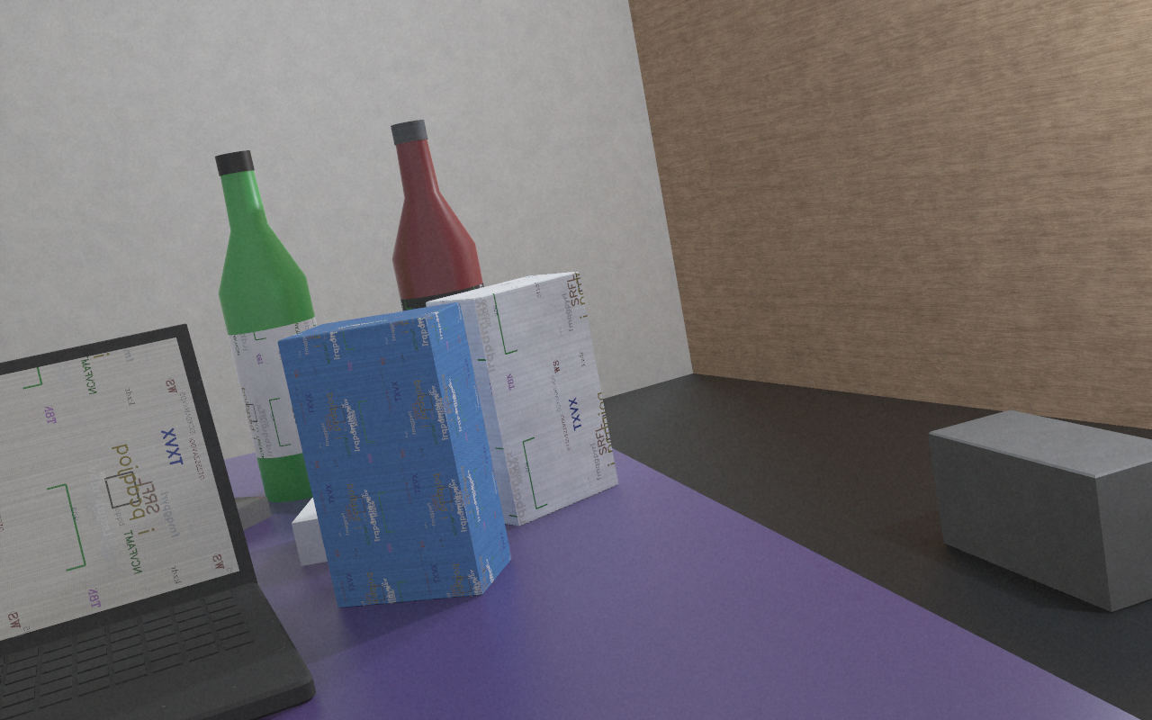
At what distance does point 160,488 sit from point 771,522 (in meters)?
2.407

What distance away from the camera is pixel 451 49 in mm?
4673

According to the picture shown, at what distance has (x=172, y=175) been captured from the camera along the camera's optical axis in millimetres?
4231

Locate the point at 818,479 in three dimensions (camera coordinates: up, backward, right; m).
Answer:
(-0.334, -3.324, 0.678)

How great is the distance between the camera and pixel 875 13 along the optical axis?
3.753m

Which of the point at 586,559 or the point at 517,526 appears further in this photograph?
the point at 517,526

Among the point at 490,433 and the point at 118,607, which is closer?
the point at 118,607

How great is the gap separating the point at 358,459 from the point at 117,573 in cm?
18.4

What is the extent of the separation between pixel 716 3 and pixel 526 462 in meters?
3.949

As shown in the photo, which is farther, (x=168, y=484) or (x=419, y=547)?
(x=168, y=484)

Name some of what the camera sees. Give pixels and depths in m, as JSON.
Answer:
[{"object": "box", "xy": [397, 456], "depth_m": 0.693}]

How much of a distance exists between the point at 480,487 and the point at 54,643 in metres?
0.273

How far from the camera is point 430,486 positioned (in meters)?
0.692

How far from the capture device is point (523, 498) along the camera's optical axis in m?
0.825

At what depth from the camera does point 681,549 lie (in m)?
0.713

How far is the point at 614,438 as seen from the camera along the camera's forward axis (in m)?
4.287

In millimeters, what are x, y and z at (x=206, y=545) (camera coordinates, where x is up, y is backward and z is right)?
(-120, -768, -239)

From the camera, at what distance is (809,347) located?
4.465 metres
